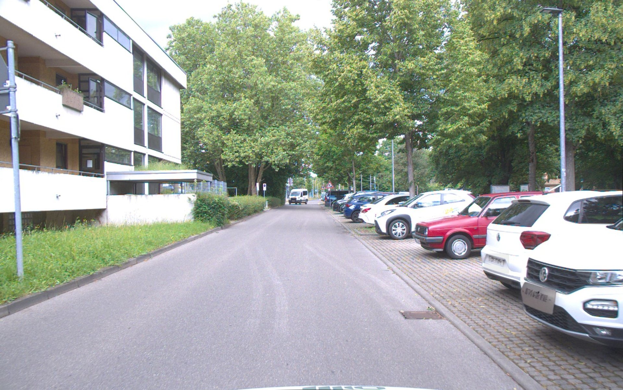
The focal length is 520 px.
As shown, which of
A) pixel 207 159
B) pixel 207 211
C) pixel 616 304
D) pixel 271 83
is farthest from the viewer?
pixel 207 159

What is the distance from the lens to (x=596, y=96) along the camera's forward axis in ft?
76.1

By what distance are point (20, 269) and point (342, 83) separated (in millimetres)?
13485

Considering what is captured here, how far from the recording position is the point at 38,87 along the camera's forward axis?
20185mm

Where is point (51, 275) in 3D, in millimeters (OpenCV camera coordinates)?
(-4274, 1289, 8455)

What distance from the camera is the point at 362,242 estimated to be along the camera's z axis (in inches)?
681

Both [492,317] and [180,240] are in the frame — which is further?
[180,240]

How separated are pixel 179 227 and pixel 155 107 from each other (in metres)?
15.6

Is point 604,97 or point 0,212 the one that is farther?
point 604,97

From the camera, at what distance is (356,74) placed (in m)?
19.3

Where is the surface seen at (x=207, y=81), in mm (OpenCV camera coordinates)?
(-11237, -10831, 53868)

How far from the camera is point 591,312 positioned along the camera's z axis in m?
4.48

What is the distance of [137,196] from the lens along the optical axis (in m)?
26.7

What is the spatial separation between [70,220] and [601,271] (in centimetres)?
2248

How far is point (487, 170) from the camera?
4112cm

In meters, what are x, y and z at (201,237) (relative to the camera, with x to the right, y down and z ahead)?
(-4.13, 1.56, 18.76)

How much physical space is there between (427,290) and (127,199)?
58.9 feet

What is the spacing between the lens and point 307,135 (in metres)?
53.7

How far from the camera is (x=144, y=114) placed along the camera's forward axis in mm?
30184

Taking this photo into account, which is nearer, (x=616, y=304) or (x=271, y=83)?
(x=616, y=304)

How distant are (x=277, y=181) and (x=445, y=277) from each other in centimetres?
5914

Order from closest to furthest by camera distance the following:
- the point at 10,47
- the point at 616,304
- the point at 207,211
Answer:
the point at 616,304, the point at 10,47, the point at 207,211

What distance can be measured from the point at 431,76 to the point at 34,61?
49.2 feet
